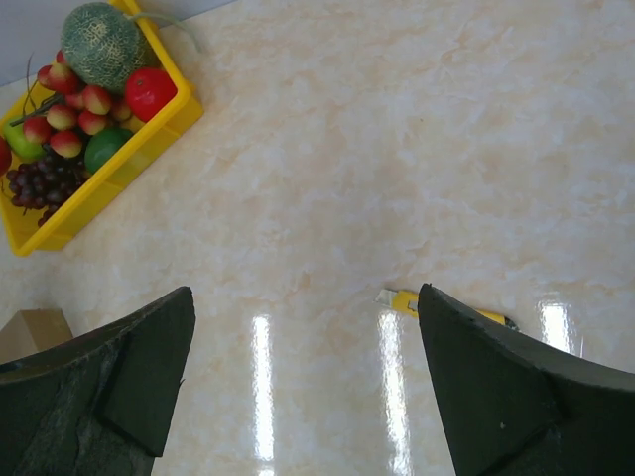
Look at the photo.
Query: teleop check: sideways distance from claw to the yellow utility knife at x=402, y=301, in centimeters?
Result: 9.5 centimeters right
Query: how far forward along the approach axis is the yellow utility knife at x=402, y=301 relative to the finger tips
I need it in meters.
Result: 0.137 meters
